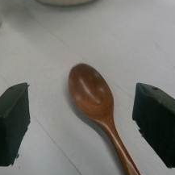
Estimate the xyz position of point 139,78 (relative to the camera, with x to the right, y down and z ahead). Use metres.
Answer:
(0.060, -0.010, 0.212)

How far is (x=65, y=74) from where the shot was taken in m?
0.21

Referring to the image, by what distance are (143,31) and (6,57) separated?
18.8cm

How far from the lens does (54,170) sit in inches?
6.16

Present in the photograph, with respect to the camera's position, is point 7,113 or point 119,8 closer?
point 7,113

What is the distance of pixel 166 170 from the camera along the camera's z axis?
0.538ft

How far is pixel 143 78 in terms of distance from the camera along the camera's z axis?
21.2cm

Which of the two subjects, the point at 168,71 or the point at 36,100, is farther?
the point at 168,71

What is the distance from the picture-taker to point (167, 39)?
24.6cm

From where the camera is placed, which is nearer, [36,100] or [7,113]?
[7,113]

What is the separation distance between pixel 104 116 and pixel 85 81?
0.130 ft

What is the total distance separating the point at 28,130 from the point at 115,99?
0.10 meters

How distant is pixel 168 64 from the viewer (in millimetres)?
225

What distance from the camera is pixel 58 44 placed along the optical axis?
232 millimetres

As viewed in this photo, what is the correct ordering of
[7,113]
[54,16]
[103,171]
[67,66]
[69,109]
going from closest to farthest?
[7,113], [103,171], [69,109], [67,66], [54,16]

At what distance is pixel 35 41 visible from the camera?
23.4cm

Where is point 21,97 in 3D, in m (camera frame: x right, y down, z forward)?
(-0.033, 0.005, 0.083)

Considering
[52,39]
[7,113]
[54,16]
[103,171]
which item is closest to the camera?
[7,113]

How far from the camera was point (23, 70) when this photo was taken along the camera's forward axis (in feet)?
0.68

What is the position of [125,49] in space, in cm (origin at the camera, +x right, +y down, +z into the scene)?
(4.8, -4.9, 23.4)

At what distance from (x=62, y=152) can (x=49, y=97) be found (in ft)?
0.20

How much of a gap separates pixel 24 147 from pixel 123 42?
0.18 meters

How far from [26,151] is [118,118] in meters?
0.10
